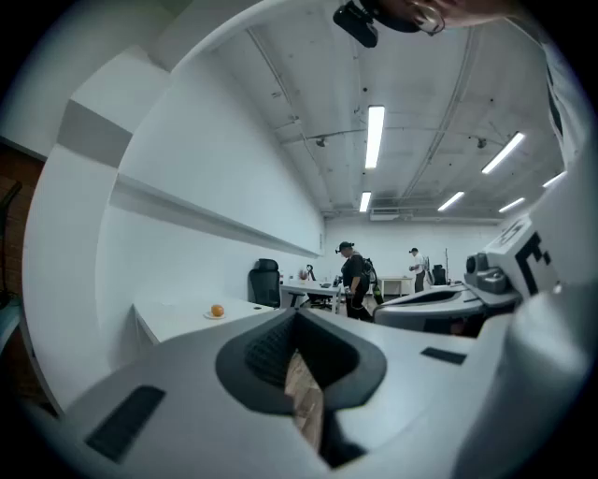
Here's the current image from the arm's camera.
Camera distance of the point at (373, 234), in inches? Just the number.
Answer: 189.8
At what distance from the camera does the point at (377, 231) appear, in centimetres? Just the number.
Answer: 478.1
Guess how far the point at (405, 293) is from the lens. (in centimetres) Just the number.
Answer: 388.4
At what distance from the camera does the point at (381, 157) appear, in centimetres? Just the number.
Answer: 245.5
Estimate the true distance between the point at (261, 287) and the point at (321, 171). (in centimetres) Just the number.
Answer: 275.1
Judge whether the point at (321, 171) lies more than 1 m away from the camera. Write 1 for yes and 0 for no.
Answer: 1
